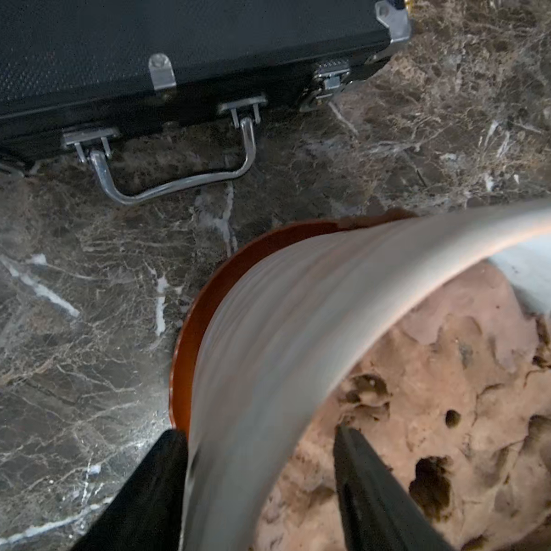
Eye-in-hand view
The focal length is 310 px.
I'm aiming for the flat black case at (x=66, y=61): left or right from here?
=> My answer: left.
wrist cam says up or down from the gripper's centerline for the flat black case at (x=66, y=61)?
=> Head up to aim at the flat black case at (x=66, y=61).
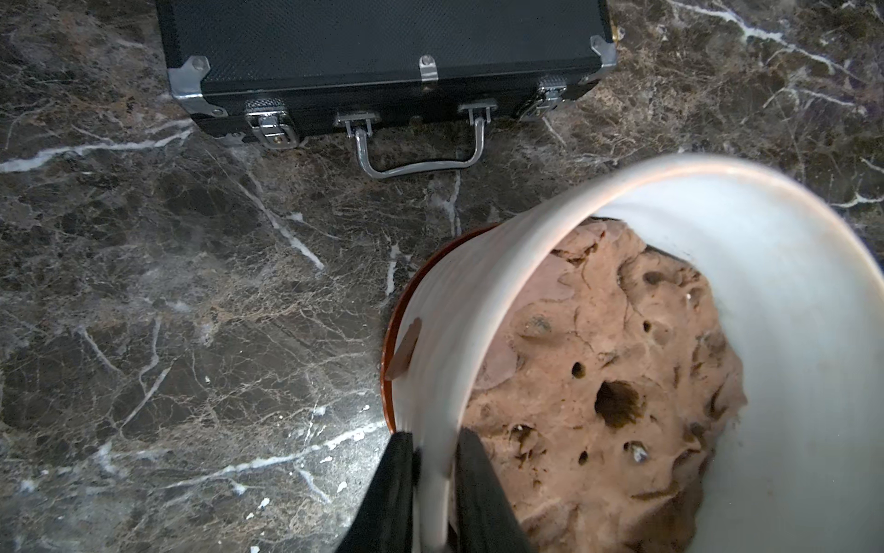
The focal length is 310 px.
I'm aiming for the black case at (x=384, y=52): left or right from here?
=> My answer: left.
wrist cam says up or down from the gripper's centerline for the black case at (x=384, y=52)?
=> Head up to aim at the black case at (x=384, y=52).
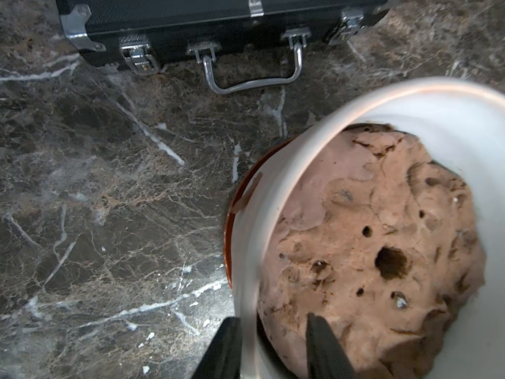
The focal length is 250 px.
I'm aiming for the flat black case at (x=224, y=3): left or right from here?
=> My answer: left.
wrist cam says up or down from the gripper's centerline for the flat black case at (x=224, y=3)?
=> Head up to aim at the flat black case at (x=224, y=3).
